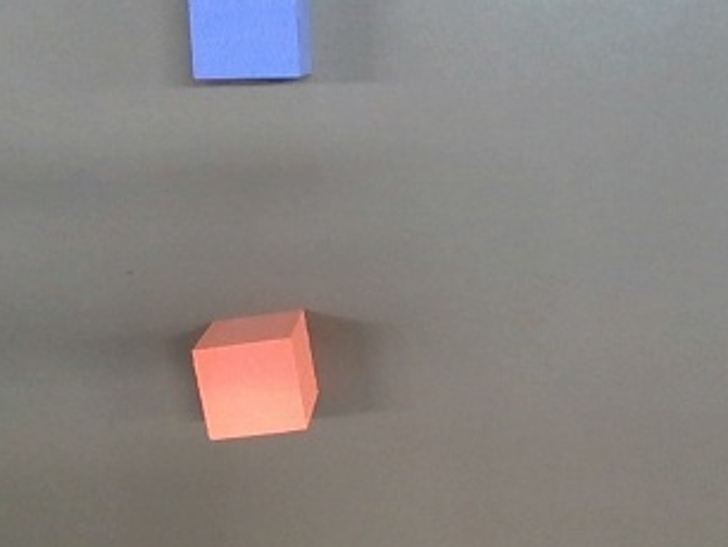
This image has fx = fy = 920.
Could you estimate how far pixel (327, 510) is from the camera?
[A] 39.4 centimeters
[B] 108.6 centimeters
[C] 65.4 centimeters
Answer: [C]
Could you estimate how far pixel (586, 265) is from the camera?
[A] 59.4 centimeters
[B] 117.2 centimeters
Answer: [A]
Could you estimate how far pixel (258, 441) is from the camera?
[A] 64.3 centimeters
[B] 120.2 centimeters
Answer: [A]
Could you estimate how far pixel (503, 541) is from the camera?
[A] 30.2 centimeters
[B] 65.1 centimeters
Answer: [B]
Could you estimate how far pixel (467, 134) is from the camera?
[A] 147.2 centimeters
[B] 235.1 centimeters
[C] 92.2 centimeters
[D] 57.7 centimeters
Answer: [D]
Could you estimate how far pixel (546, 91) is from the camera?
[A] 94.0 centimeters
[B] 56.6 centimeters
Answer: [B]
